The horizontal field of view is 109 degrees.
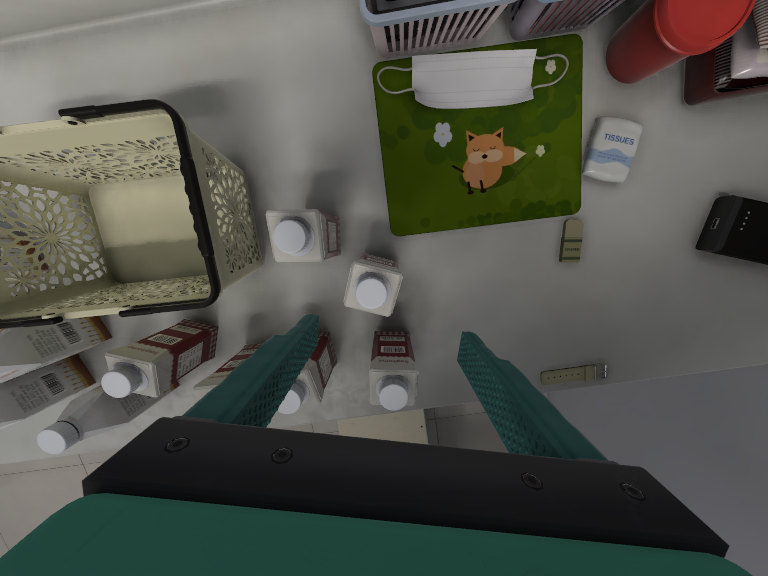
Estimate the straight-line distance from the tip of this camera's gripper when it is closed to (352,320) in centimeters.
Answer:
20.7

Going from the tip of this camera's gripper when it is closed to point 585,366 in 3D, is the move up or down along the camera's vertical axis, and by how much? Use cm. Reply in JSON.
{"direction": "down", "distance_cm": 8.0}

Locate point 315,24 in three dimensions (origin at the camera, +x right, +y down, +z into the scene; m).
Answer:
(-0.084, -0.323, 0.335)

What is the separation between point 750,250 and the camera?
358 millimetres

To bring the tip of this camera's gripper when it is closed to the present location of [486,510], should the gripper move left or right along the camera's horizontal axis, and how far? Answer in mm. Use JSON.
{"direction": "right", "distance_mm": 17}

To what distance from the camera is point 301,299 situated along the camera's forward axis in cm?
40.0

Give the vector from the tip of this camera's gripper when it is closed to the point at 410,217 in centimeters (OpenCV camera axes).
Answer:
(3.2, -13.4, 16.9)

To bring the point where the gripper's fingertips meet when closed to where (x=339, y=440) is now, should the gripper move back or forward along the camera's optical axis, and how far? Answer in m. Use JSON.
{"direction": "back", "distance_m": 0.135}

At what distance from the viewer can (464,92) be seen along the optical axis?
0.344 metres

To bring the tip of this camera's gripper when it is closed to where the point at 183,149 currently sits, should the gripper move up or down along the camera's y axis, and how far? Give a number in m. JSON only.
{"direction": "up", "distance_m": 0.153}

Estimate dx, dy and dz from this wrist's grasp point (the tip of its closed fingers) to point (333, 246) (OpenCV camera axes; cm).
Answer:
(-6.5, -8.8, 12.5)

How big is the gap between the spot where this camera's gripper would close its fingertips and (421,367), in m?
0.235

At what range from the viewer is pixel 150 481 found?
54 mm

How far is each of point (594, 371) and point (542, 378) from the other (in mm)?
78

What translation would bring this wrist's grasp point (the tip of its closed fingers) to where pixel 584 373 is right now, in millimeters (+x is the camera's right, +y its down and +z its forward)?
(300, 92, 209)

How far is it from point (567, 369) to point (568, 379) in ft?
0.055

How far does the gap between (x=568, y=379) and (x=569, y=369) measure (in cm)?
1.6

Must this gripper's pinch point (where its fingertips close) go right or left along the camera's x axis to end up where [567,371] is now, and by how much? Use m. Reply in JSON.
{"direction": "right", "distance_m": 0.275}

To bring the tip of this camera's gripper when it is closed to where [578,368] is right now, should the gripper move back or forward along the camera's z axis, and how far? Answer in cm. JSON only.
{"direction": "forward", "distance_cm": 20.8}

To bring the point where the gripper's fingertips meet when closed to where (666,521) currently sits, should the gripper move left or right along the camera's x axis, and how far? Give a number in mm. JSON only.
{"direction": "right", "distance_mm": 56}
